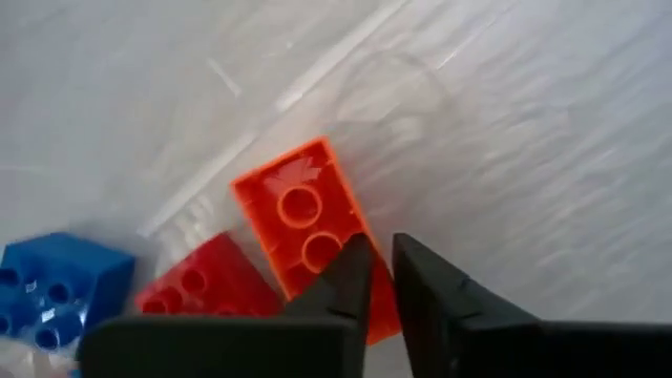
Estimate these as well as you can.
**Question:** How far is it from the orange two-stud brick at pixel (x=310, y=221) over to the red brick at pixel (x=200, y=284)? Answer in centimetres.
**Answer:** The orange two-stud brick at pixel (x=310, y=221) and the red brick at pixel (x=200, y=284) sit about 3.9cm from each other.

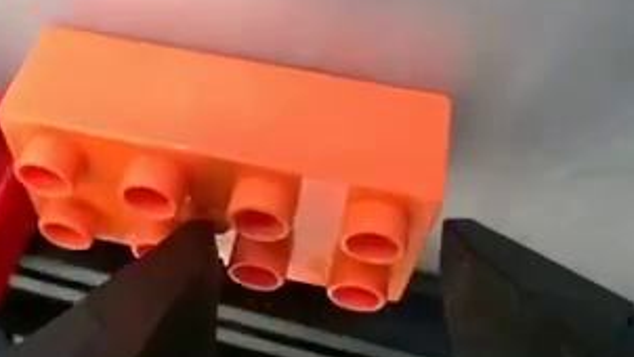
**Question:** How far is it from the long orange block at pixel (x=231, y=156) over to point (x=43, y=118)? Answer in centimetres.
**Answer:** The long orange block at pixel (x=231, y=156) and point (x=43, y=118) sit about 2.7cm from each other.

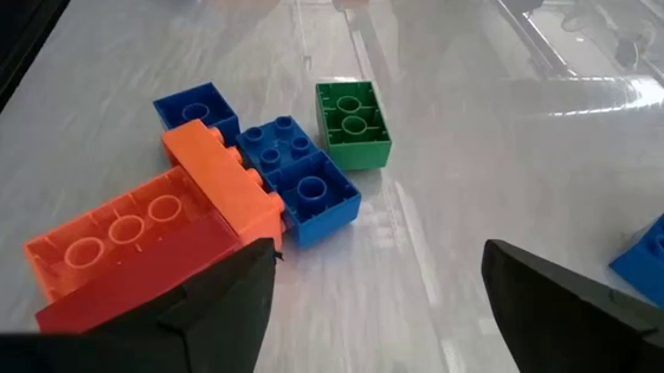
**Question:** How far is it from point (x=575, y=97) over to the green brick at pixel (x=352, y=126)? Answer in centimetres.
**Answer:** Point (x=575, y=97) and the green brick at pixel (x=352, y=126) sit about 17.0cm from each other.

